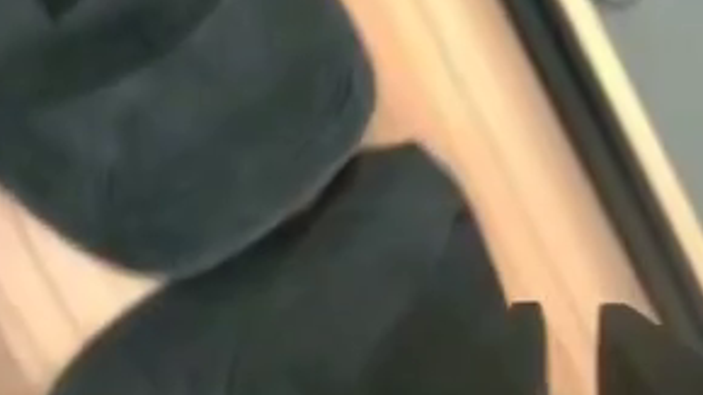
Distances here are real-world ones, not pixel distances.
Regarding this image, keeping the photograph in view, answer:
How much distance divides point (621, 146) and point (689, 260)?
2.44 inches

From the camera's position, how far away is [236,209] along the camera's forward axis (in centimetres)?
31.4

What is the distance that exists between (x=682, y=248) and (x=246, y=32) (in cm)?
21.0

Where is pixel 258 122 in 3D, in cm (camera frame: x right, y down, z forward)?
(-3.4, -2.9, 31.6)

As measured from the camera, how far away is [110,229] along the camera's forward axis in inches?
12.46

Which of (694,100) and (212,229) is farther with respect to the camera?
(694,100)

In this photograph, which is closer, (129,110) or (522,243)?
(129,110)

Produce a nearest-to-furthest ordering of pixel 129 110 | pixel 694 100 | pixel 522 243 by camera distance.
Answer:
pixel 129 110
pixel 522 243
pixel 694 100

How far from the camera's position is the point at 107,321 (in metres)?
0.341

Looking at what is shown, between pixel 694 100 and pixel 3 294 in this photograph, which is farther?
pixel 694 100

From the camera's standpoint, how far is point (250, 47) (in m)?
0.315

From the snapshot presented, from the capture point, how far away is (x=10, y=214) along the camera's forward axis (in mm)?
344

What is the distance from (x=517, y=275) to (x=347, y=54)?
121 mm

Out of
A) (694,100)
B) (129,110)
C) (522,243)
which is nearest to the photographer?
(129,110)

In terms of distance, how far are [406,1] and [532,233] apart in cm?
11.9

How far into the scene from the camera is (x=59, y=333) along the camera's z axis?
0.341 metres

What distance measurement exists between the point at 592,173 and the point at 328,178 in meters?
0.121

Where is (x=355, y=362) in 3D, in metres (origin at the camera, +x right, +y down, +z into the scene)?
(0.003, 0.067, 0.325)

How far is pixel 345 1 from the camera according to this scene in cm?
35.5

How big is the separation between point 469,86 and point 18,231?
195 mm

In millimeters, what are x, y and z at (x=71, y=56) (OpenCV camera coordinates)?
(-97, -50, 304)

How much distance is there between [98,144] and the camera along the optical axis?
1.010 feet

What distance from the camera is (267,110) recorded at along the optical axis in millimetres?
317
